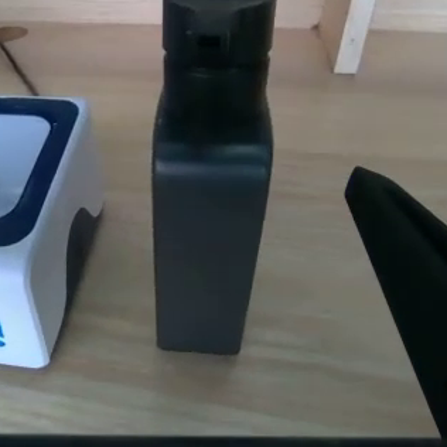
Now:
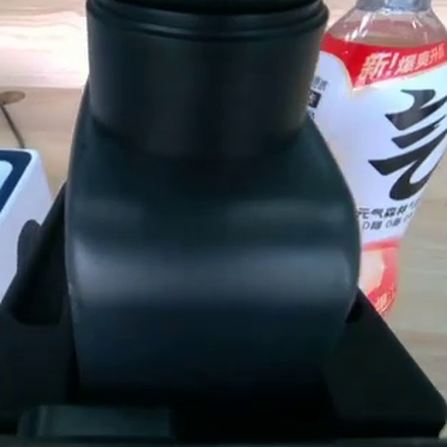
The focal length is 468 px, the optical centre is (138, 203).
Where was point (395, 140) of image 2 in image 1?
out of view
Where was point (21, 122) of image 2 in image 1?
[29, 64]
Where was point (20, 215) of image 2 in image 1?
[69, 203]
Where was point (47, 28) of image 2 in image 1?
out of view
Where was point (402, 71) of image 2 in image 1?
out of view
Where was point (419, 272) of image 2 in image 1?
out of view
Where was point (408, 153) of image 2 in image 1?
out of view
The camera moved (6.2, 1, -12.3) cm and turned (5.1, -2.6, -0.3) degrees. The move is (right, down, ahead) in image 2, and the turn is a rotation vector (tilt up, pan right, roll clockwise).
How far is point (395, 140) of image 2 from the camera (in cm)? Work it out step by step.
In image 1: out of view, so can't triangulate
Depth by eye: about 19.0 cm
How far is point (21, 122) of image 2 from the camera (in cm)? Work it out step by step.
In image 1: (29, 64)
Lens distortion: small
With the camera's turn undone = (29, 64) rotated by (-5.1, 2.6, 0.3) degrees = (54, 109)
Disparity in x = 54 - 21 = 33 px
Pixels from centre = 54 - 138 = -84 px
Depth = (focal length * move right - pixels from centre * move ahead) / disparity = (468 * 6.2 - (-84) * (-12.3)) / 33 = (2901.6 - 1033.2) / 33 = 1868.4 / 33 = 56.6 cm
